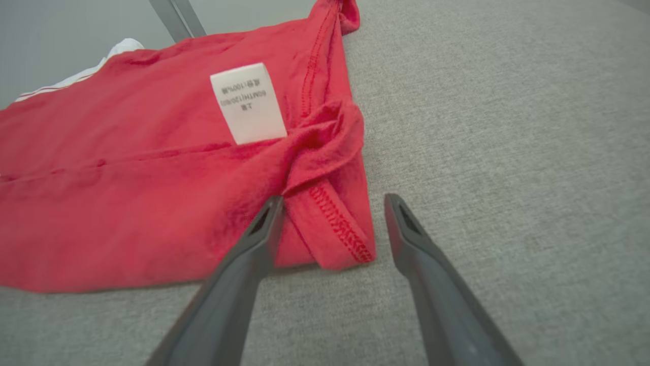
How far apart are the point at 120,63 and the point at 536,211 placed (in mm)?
359

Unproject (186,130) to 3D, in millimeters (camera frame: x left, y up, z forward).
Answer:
(89, 33, 162)

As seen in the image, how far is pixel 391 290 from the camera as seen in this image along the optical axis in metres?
0.098

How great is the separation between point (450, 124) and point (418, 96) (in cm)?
2.9

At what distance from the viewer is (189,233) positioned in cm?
11.0

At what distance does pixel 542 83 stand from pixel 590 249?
0.345ft

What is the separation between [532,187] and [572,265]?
0.035 metres

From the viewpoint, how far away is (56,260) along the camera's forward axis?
125 millimetres

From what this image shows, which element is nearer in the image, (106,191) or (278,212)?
(278,212)

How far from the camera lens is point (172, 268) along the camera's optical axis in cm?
11.0

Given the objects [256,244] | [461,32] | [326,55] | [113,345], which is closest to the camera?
[256,244]

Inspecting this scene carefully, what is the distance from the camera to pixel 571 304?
0.086 m

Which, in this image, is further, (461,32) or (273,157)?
(461,32)

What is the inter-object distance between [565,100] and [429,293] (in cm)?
14.9

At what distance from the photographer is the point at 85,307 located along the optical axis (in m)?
0.114

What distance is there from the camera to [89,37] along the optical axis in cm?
54.6

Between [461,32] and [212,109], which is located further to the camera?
[461,32]

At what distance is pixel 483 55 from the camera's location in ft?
0.563

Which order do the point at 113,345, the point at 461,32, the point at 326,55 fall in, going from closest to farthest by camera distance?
1. the point at 113,345
2. the point at 326,55
3. the point at 461,32

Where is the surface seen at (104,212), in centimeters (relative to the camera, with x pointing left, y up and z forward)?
(12.1, -1.7, 13.5)

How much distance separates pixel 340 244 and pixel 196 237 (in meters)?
0.063

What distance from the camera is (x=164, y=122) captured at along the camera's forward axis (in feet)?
0.546

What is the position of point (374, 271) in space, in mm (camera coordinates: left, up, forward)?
(-20, -37, 102)
